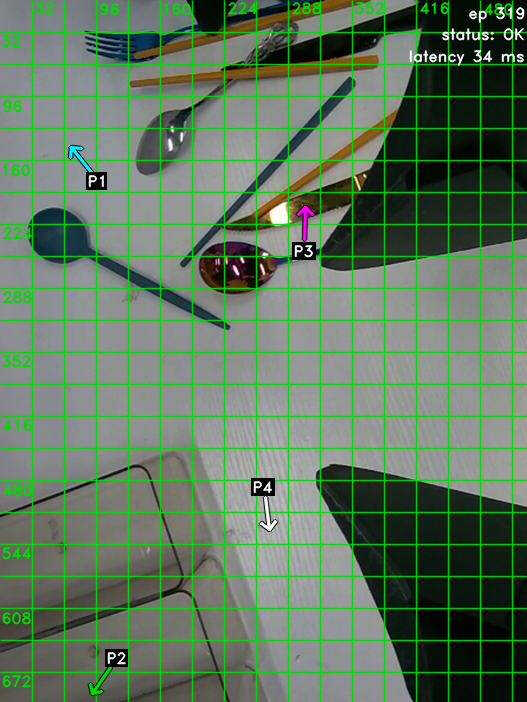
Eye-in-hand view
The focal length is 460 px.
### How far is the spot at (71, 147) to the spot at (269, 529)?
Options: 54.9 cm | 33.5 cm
33.5 cm

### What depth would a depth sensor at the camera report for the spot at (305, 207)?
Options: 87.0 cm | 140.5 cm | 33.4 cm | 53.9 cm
33.4 cm

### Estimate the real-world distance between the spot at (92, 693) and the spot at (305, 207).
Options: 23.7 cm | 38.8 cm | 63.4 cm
38.8 cm

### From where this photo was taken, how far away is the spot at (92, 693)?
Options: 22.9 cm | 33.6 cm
33.6 cm

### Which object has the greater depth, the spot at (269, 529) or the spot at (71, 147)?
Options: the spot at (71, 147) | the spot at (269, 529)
the spot at (71, 147)

